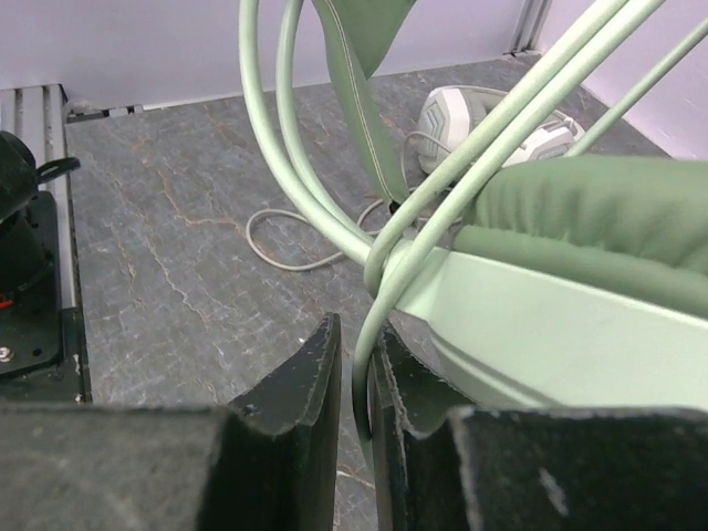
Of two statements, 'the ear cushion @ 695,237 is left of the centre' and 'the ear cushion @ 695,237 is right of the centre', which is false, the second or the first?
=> the first
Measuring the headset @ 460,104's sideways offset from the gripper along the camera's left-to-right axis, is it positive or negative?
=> positive
